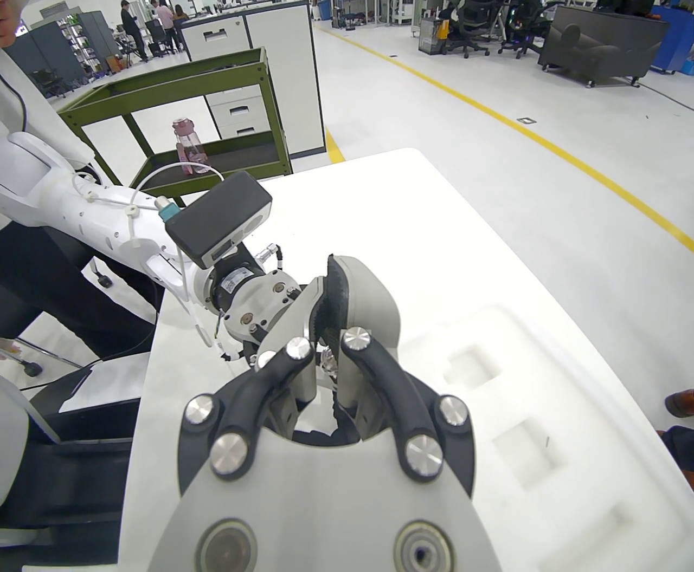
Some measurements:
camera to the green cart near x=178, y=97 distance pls The depth is 79.4 cm.
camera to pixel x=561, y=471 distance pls The depth is 21.3 cm.
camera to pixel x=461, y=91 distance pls The depth is 244.5 cm.
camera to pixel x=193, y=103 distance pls The depth is 303.6 cm.
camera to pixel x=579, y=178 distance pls The depth is 142.5 cm.
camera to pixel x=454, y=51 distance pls The depth is 346.3 cm.
